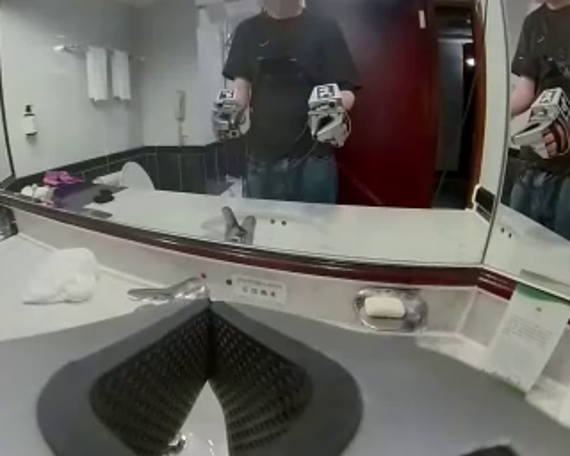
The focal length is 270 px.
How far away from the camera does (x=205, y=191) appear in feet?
6.725

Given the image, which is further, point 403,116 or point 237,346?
point 403,116

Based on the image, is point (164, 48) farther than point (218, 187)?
No

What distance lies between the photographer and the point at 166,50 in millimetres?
1552

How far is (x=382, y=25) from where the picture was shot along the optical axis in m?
1.278

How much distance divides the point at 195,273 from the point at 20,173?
1.320m

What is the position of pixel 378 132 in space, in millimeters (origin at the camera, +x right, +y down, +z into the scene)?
(569, -533, 1537)

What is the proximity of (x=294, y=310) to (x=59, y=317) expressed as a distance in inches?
17.46

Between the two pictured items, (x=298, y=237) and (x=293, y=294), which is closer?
(x=293, y=294)

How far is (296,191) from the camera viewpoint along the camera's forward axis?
1101 millimetres

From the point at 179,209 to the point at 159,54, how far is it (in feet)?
4.758

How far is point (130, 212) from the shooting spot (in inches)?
35.66

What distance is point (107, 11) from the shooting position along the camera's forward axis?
3.846 feet

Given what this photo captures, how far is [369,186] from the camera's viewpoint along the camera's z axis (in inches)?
66.20

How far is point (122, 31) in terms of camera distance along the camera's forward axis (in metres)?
1.344

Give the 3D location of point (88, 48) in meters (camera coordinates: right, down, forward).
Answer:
(-1.183, -1.075, 1.105)

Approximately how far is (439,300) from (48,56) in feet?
6.241
